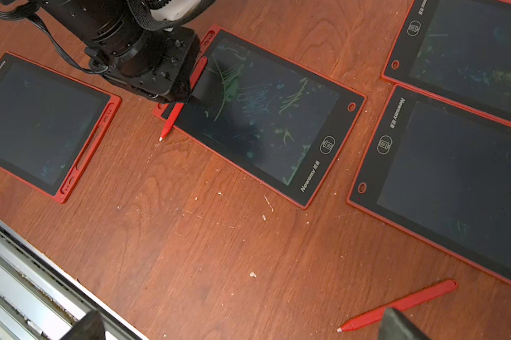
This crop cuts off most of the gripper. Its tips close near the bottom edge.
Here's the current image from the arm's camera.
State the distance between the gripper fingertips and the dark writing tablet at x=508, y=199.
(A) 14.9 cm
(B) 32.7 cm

B

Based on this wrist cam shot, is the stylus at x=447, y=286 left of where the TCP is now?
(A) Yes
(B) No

B

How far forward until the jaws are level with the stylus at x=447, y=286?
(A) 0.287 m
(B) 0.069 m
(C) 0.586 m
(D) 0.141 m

D

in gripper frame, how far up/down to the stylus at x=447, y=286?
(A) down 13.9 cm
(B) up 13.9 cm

A

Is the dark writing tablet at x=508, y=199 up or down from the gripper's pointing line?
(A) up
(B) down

B

